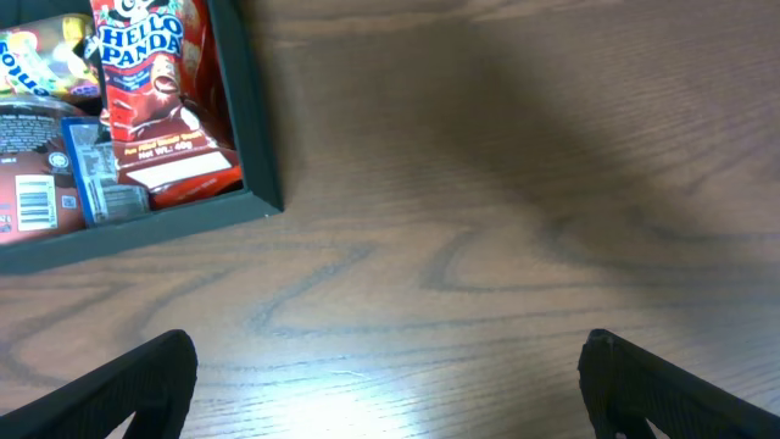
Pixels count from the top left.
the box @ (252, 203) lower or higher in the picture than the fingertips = higher
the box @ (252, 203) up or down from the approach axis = down
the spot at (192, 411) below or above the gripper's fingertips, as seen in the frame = below
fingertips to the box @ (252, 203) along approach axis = 0.169 meters
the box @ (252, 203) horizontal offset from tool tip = left 0.089 meters
